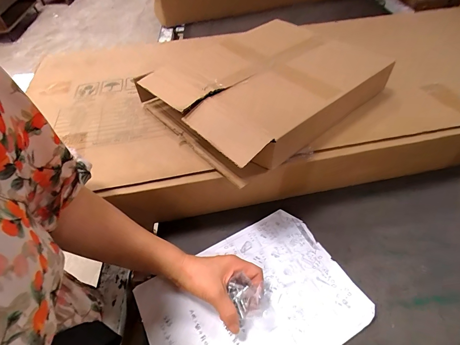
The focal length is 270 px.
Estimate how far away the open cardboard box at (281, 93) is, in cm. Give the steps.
Edges: (224, 176), (387, 57)
Actual span ≈ 36.3 cm
Span in pixels = √((387 − 224)² + (176 − 57)²) = 202 px
Depth = focal length × actual span ÷ span in pixels = 270 × 36.3 ÷ 202 = 48.5 cm
